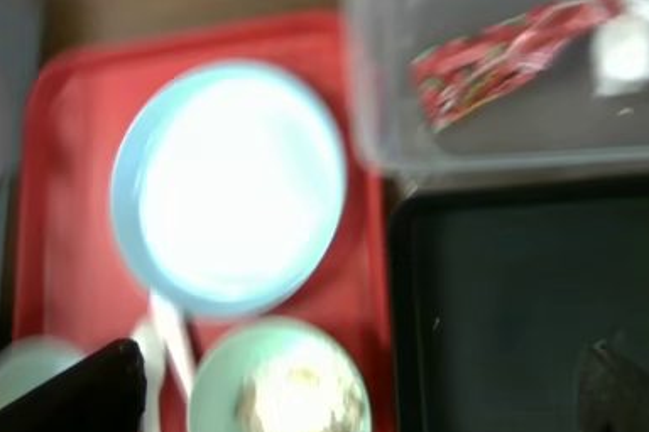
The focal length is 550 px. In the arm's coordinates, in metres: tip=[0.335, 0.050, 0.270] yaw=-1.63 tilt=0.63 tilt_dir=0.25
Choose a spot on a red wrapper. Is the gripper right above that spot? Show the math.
Red wrapper: pixel (509, 41)
Going straight down, the gripper lands at: (449, 288)
Error right in the picture ≈ 0.044 m
Error up in the picture ≈ 0.159 m
Picture right, in the arm's axes = (cos(yaw), sin(yaw)) = (cos(-1.63), sin(-1.63)) = (-0.059, -0.998)
Picture up, in the arm's axes = (-sin(yaw), cos(yaw)) = (0.998, -0.059)
Move = error right × picture right + error up × picture up = 0.044 × (-0.059, -0.998) + 0.159 × (0.998, -0.059) = (0.156, -0.053) m
Target = tip + move = (0.335, 0.050) + (0.156, -0.053) = (0.491, -0.003) m
Length of the move = √(0.156² + (-0.053)²) = 0.165 m
Lined up (within 0.02 m)? 0.165 ≥ 0.02, so no
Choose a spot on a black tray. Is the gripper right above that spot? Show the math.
Black tray: pixel (634, 284)
Going straight down, the gripper lands at: (449, 288)
Error right in the picture ≈ 0.114 m
Error up in the picture ≈ 0.005 m
Picture right, in the arm's axes = (cos(yaw), sin(yaw)) = (cos(-1.63), sin(-1.63)) = (-0.059, -0.998)
Picture up, in the arm's axes = (-sin(yaw), cos(yaw)) = (0.998, -0.059)
Move = error right × picture right + error up × picture up = 0.114 × (-0.059, -0.998) + 0.005 × (0.998, -0.059) = (-0.002, -0.114) m
Target = tip + move = (0.335, 0.050) + (-0.002, -0.114) = (0.333, -0.064) m
Length of the move = √((-0.002)² + (-0.114)²) = 0.114 m
Lined up (within 0.02 m)? 0.114 ≥ 0.02, so no
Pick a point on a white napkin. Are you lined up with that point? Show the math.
White napkin: pixel (639, 32)
Going straight down, the gripper lands at: (449, 288)
Error right in the picture ≈ 0.117 m
Error up in the picture ≈ 0.152 m
Picture right, in the arm's axes = (cos(yaw), sin(yaw)) = (cos(-1.63), sin(-1.63)) = (-0.059, -0.998)
Picture up, in the arm's axes = (-sin(yaw), cos(yaw)) = (0.998, -0.059)
Move = error right × picture right + error up × picture up = 0.117 × (-0.059, -0.998) + 0.152 × (0.998, -0.059) = (0.145, -0.126) m
Target = tip + move = (0.335, 0.050) + (0.145, -0.126) = (0.480, -0.076) m
Length of the move = √(0.145² + (-0.126)²) = 0.192 m
Lined up (within 0.02 m)? 0.192 ≥ 0.02, so no
